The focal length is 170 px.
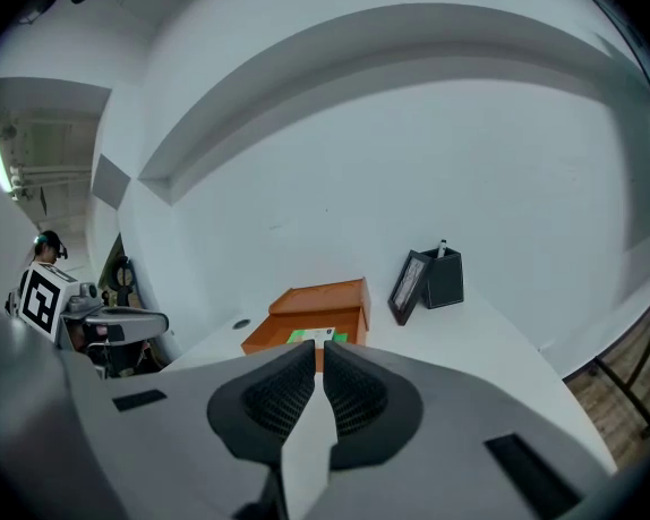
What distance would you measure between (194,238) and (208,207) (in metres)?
0.190

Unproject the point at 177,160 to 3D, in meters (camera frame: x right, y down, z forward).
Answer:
(-0.709, -0.478, 0.587)

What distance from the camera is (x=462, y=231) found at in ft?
1.338

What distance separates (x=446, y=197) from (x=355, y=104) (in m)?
0.379

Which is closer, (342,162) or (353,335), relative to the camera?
(353,335)

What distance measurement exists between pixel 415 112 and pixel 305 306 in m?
0.629

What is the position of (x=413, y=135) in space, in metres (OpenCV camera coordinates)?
(0.251, -0.343, 0.383)

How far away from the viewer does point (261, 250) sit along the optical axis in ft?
1.944

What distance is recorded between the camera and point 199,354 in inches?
16.77

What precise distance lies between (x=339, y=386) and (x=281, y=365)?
1.46 inches

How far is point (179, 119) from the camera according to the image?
1.255 ft

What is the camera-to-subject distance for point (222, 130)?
52.8 centimetres

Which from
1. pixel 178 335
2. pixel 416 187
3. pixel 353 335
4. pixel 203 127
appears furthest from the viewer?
pixel 178 335

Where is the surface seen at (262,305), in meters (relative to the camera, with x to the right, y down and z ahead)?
(-0.250, 0.183, 0.649)

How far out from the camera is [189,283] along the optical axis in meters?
0.765

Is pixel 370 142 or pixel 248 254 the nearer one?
pixel 370 142

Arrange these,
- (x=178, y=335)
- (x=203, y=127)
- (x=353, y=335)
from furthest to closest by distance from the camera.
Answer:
(x=178, y=335) → (x=203, y=127) → (x=353, y=335)

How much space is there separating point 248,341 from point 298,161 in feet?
1.699

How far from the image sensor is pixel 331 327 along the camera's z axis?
0.417 meters

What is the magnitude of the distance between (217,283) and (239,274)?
160 mm

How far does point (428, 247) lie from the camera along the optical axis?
0.444m

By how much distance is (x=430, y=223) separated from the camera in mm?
429
